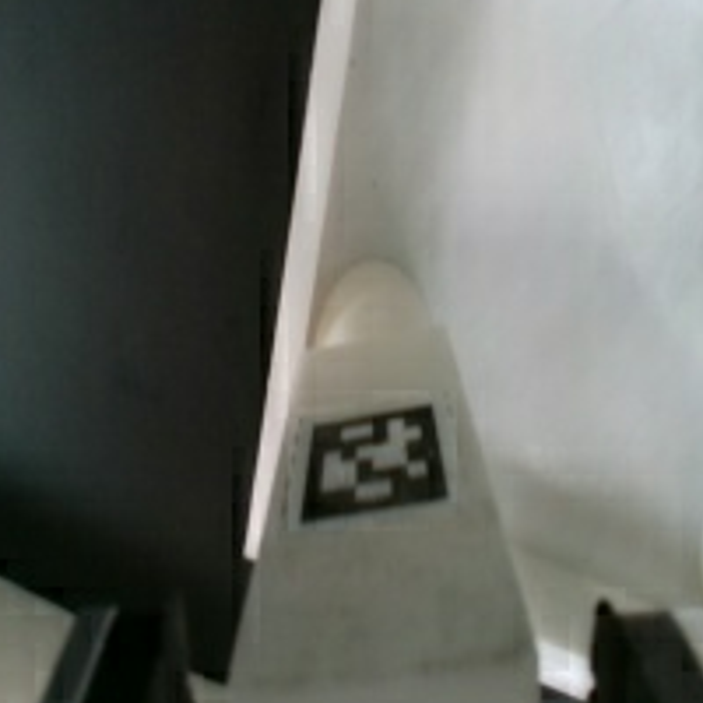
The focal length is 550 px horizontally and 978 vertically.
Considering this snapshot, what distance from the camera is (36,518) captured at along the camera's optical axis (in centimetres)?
15.9

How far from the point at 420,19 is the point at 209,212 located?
2.31 inches

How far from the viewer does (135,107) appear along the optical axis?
0.450ft

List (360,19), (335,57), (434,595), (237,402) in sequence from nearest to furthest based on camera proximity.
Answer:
(434,595) < (335,57) < (360,19) < (237,402)

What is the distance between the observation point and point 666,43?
132 mm

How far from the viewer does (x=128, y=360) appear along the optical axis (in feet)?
0.492

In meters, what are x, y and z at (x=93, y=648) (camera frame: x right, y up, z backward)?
(-0.035, -0.022, -0.074)

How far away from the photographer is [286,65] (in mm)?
135

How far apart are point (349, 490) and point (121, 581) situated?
0.114 m

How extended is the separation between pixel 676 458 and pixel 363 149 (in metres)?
0.098

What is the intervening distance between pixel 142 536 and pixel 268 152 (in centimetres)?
7.3

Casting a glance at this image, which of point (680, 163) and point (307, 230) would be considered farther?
point (680, 163)

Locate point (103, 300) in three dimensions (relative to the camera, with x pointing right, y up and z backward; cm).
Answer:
(-6.5, 0.8, -14.7)

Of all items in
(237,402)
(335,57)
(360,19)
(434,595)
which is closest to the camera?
(434,595)

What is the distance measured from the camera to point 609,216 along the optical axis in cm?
14.0

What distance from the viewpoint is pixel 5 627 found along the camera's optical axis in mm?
156

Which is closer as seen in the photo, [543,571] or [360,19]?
[360,19]

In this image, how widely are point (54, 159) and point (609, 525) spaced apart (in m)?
0.158

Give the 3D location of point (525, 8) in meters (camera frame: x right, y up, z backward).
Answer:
(0.041, 0.045, -0.130)

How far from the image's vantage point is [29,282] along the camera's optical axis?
14.6cm

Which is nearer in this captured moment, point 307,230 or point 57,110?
point 307,230

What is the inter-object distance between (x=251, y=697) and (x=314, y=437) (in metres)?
0.037

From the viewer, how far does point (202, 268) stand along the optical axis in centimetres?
14.5
